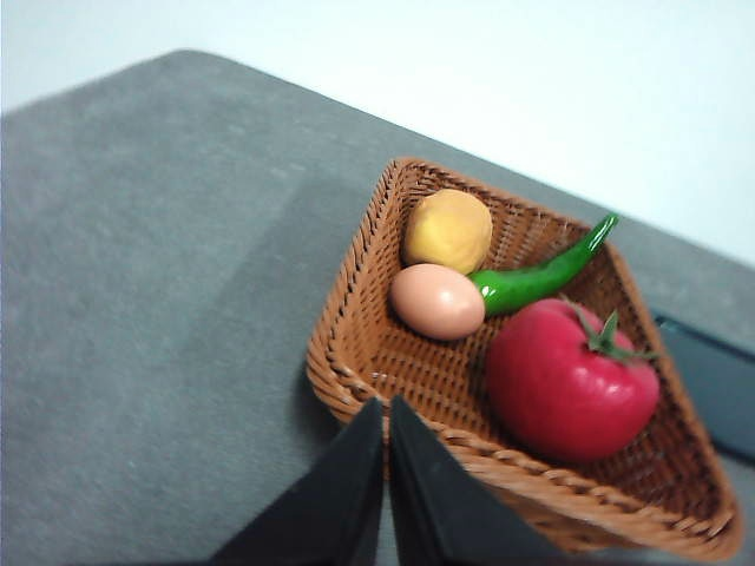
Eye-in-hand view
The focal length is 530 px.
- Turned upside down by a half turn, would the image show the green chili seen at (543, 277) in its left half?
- yes
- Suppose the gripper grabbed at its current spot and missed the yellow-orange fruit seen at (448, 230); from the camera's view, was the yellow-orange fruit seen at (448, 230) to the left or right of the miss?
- right
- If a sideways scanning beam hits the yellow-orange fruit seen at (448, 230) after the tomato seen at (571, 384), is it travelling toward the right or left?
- left
